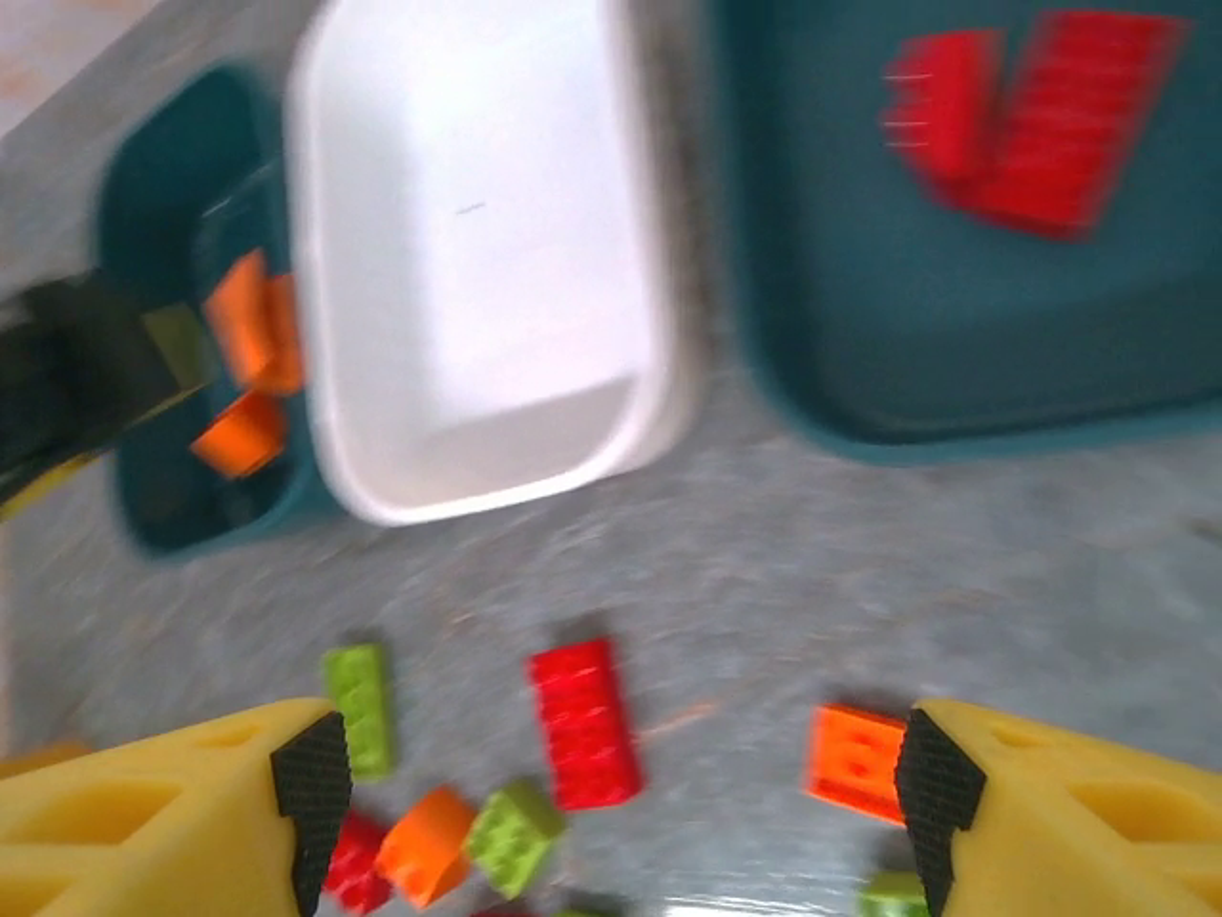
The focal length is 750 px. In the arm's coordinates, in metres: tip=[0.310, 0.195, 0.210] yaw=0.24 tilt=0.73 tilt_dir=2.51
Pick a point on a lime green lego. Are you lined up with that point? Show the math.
Lime green lego: at (520, 826)
Spot straight below the gripper: (896, 591)
Gap right in the image ≈ -0.149 m
Gap up in the image ≈ -0.103 m
Image right, in the arm's axes = (cos(yaw), sin(yaw)) = (cos(0.24), sin(0.24)) = (0.971, 0.238)
Image up, in the arm's axes = (-sin(yaw), cos(yaw)) = (-0.238, 0.971)
Move = gap right × image right + gap up × image up = -0.149 × (0.971, 0.238) + (-0.103) × (-0.238, 0.971) = (-0.120, -0.135) m
Goal = tip + move = (0.310, 0.195) + (-0.120, -0.135) = (0.190, 0.060) m
Length of the move = √((-0.120)² + (-0.135)²) = 0.181 m
Lined up (within 0.02 m)? 0.181 ≥ 0.02, so no
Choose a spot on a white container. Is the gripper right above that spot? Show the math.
White container: at (503, 358)
Spot straight below the gripper: (896, 591)
Gap right in the image ≈ -0.173 m
Gap up in the image ≈ 0.100 m
Image right, in the arm's axes = (cos(yaw), sin(yaw)) = (cos(0.24), sin(0.24)) = (0.971, 0.238)
Image up, in the arm's axes = (-sin(yaw), cos(yaw)) = (-0.238, 0.971)
Move = gap right × image right + gap up × image up = -0.173 × (0.971, 0.238) + 0.100 × (-0.238, 0.971) = (-0.192, 0.056) m
Goal = tip + move = (0.310, 0.195) + (-0.192, 0.056) = (0.118, 0.251) m
Length of the move = √((-0.192)² + 0.056²) = 0.200 m
Lined up (within 0.02 m)? 0.200 ≥ 0.02, so no
